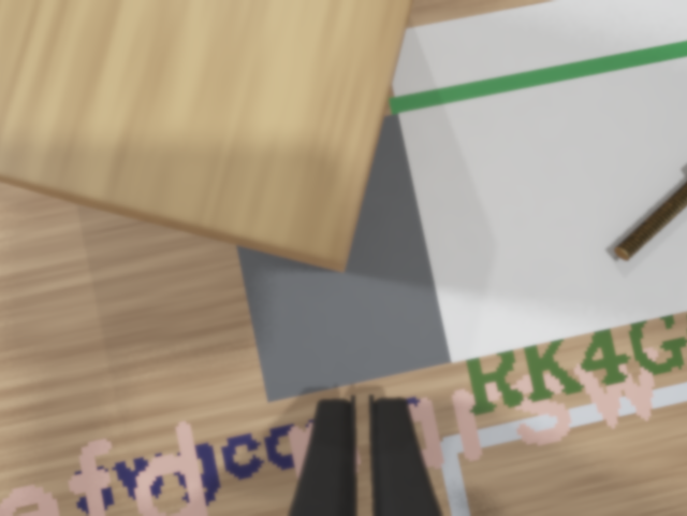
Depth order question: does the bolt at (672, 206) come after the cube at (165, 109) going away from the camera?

yes

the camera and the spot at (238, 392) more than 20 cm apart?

no

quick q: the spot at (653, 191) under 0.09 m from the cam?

no

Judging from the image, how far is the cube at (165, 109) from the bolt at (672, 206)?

roughly 10.3 cm

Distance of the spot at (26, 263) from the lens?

roughly 11.0 cm

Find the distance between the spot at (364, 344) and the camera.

roughly 10.9 cm

